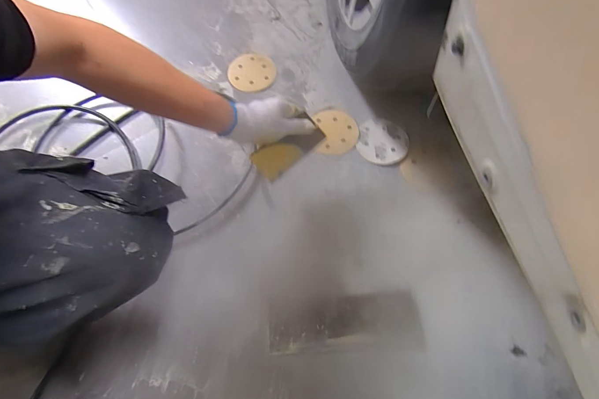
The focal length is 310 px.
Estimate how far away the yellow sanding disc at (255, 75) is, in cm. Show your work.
Opposite edges: (227, 72), (276, 72)
Real size ≈ 12.6 cm
Apparent size = 276 - 227 = 49 px
Depth = focal length · real size / apparent size = 310 · 12.6 / 49 = 79.7 cm
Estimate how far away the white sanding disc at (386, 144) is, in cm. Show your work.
Opposite edges: (356, 144), (409, 144)
Real size ≈ 12.1 cm
Apparent size = 409 - 356 = 53 px
Depth = focal length · real size / apparent size = 310 · 12.1 / 53 = 70.8 cm
